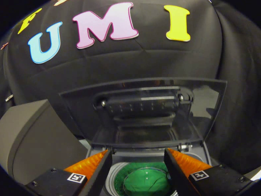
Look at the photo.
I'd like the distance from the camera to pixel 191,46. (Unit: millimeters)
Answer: It's 500mm away.
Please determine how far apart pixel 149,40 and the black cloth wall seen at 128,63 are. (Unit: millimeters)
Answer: Roughly 191mm.
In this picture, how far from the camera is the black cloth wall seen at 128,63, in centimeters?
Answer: I'd say 58.8cm.
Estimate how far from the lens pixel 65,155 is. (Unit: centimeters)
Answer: The camera is 22.6cm from pixel 65,155.
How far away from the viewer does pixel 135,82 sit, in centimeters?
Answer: 16.7cm.
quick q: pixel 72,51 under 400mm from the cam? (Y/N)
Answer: N.
